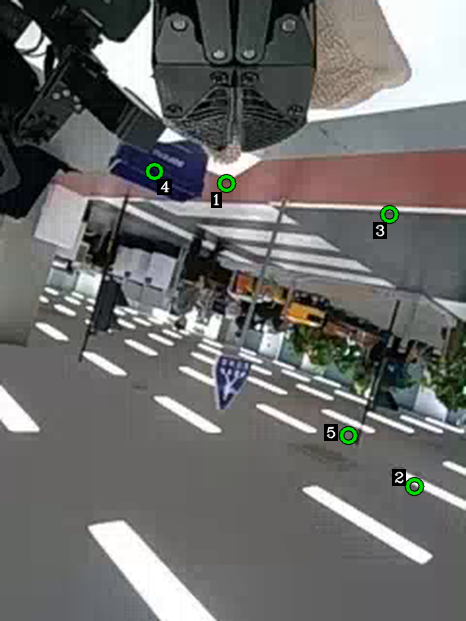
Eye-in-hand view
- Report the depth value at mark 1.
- Around 4.04 m.
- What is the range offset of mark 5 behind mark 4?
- Mark 5 sits 5.23 m further back.
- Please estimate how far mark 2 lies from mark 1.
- That's roughly 4.79 m.
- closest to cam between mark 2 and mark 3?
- Mark 3.
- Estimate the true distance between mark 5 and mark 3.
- They're about 5.23 m apart.
